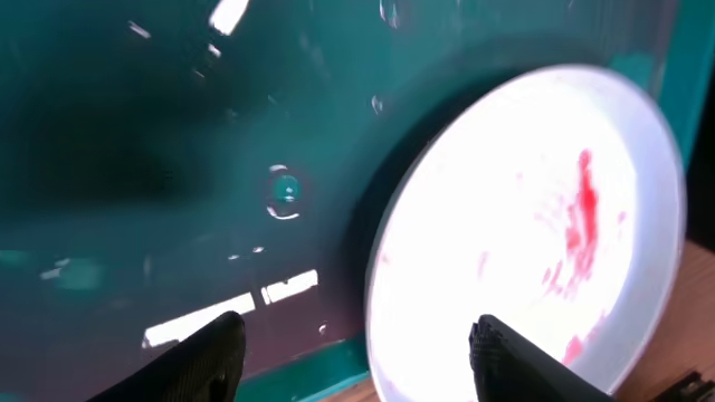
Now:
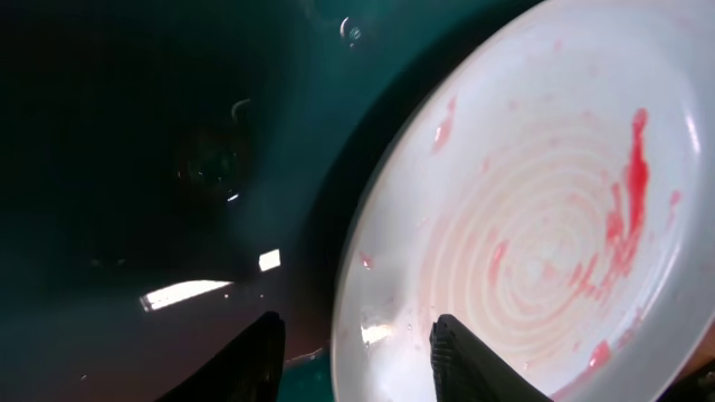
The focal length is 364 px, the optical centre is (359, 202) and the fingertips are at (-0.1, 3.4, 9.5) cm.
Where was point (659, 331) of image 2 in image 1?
[623, 330]
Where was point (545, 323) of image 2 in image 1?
[526, 315]
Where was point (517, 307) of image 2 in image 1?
[502, 301]
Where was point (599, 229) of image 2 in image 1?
[560, 241]
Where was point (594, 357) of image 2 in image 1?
[569, 350]
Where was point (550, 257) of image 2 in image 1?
[524, 263]
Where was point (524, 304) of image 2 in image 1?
[507, 299]
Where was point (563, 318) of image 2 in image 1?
[540, 312]
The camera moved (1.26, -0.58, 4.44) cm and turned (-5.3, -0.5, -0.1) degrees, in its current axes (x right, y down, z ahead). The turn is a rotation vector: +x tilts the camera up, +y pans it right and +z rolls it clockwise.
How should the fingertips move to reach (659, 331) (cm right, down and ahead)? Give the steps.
In image 1: (623, 330)
Lens distortion: small
Without the rotation = (623, 330) rotated by (5.3, 0.5, 0.1) degrees = (620, 294)
Parallax in x = 620 - 659 = -39 px
Pixels from centre = 620 - 359 = 261 px
Depth = (focal length * move right - pixels from centre * move ahead) / parallax = (364 * 1.26 - 261 * 4.44) / (-39) = (458.64 - 1158.84) / (-39) = -700.2 / (-39) = 18.0 cm
Right of the camera ≈ 15.1 cm
Down from the camera ≈ 6.5 cm
From the fingertips = (right, down, depth) - fingertips = (15.1, 6.5, 18.0) - (-0.1, 3.4, 9.5) = (15.2, 3.1, 8.5) cm
Between the fingers? no
